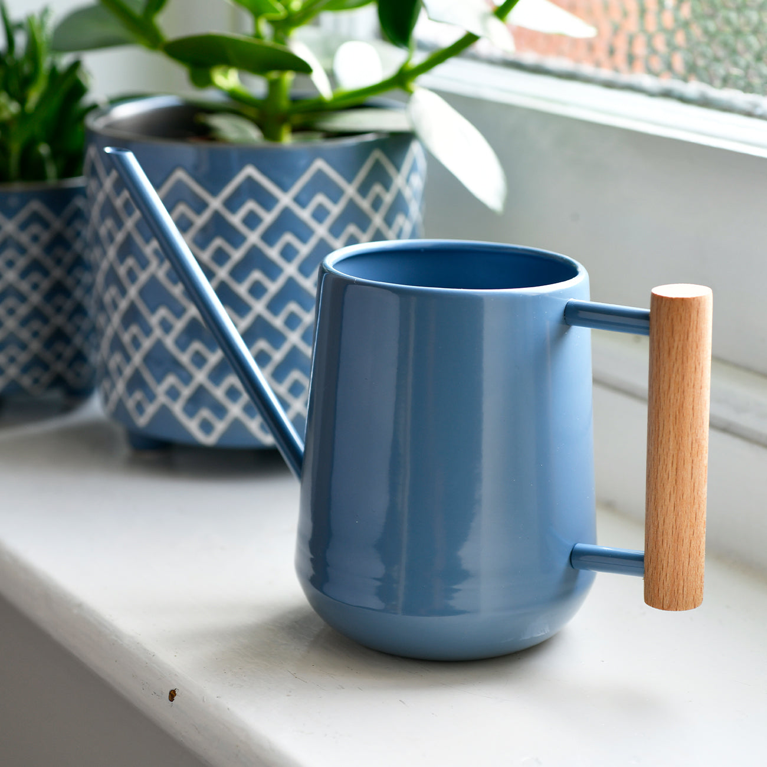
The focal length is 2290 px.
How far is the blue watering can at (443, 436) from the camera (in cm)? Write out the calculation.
Endpoints: (106, 153), (710, 297)
True size: about 20.4 cm
Size in pixels = sqrt((710 - 106)^2 + (297 - 153)^2) = 621 px
Depth = focal length * true size / size in pixels = 2290 * 20.4 / 621 = 75.2 cm
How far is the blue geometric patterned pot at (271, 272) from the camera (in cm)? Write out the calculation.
Endpoints: (214, 102), (214, 446)
True size: about 13.6 cm
Size in pixels = 446 - 102 = 344 px
Depth = focal length * true size / size in pixels = 2290 * 13.6 / 344 = 90.5 cm
